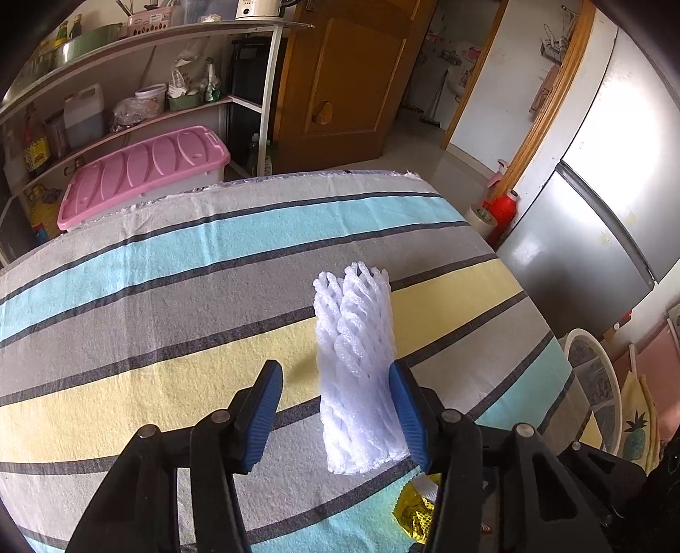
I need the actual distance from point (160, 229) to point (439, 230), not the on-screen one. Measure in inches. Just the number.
9.8
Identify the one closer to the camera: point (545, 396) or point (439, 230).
point (545, 396)
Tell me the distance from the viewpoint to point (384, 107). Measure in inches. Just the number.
44.5
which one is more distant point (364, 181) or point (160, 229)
point (364, 181)
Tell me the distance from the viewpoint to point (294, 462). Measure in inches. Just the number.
4.1
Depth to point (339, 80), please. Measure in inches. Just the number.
33.0
